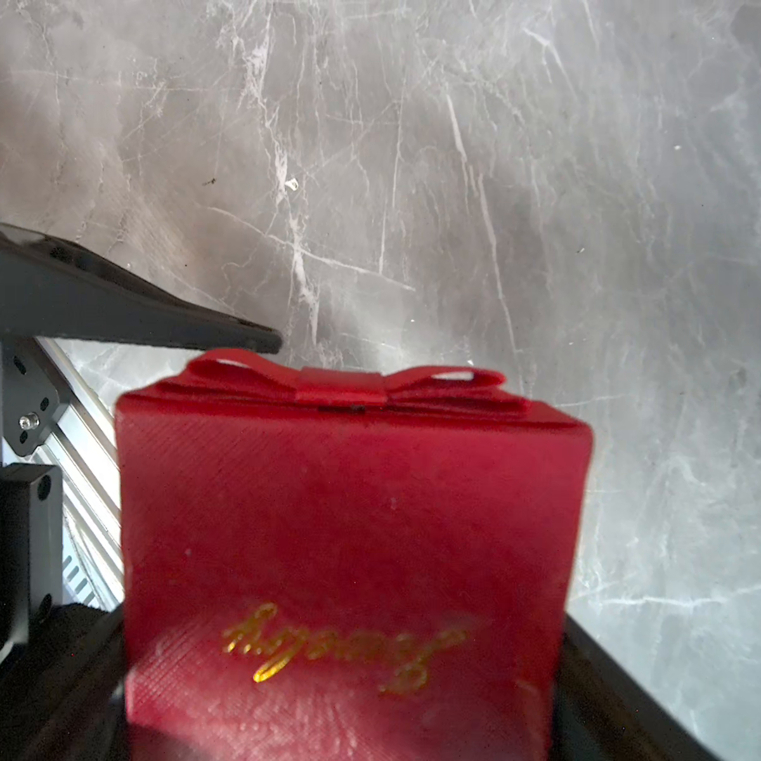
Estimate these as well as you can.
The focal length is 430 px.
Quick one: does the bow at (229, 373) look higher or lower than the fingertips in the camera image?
higher
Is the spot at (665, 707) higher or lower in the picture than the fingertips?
lower
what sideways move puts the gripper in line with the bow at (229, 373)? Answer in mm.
left 20
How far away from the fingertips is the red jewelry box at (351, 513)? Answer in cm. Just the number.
3.5
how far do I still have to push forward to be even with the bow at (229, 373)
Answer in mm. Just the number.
6
